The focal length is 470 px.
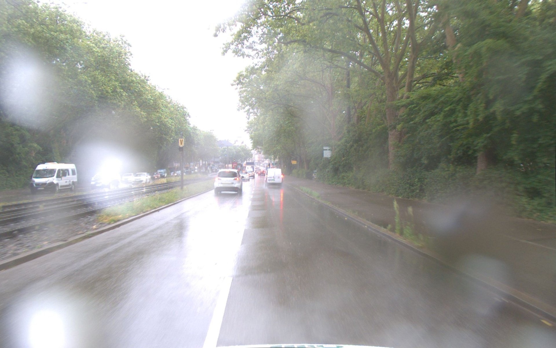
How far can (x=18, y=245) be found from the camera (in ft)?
31.4

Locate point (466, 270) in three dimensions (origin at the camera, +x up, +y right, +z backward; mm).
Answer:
(-1464, 2840, -7235)

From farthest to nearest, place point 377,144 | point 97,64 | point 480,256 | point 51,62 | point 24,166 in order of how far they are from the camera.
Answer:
point 97,64
point 24,166
point 51,62
point 377,144
point 480,256

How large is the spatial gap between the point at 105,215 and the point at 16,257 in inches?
258

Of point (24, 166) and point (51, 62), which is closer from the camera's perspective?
point (51, 62)

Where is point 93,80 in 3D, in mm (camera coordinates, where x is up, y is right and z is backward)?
(9367, -20563, -50965)

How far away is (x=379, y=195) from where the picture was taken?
83.6 ft

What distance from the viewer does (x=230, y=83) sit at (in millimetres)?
48412

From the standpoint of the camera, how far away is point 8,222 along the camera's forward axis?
1329 centimetres

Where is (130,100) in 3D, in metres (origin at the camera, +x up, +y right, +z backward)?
(8.88, -19.99, -61.45)

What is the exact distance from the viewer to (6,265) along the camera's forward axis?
282 inches

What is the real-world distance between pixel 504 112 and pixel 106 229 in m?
11.5

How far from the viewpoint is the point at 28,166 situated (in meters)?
48.9

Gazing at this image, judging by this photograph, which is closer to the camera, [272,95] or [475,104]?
[475,104]

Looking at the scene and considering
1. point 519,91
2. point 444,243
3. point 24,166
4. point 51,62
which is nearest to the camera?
point 444,243

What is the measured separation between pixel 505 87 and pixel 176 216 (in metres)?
11.4

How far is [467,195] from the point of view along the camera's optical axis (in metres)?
17.3

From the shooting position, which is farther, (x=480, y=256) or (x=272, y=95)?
(x=272, y=95)

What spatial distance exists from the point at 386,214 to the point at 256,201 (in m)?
9.78

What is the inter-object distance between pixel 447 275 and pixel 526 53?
8485 millimetres

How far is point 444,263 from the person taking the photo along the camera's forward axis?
8.05m

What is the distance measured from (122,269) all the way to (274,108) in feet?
169

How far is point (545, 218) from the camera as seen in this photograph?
41.5ft
